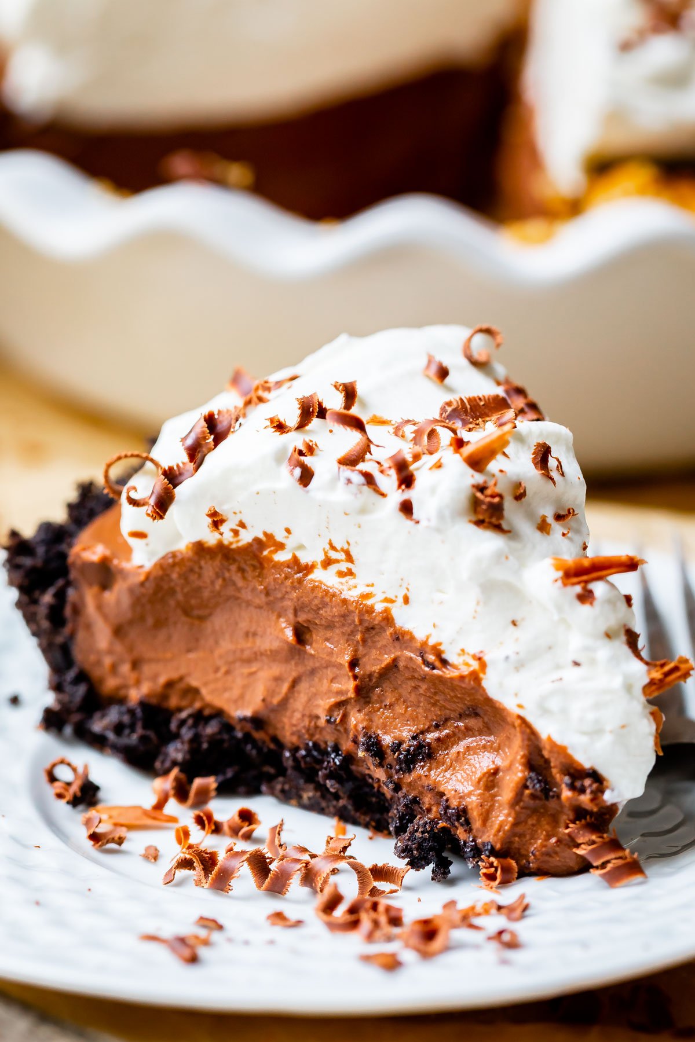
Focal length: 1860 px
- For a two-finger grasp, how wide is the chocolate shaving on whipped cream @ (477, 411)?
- 0.007 m.
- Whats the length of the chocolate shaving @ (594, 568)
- 0.016 m.
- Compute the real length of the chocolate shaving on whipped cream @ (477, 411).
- 0.015 m.
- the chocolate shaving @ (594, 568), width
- 0.004 m.
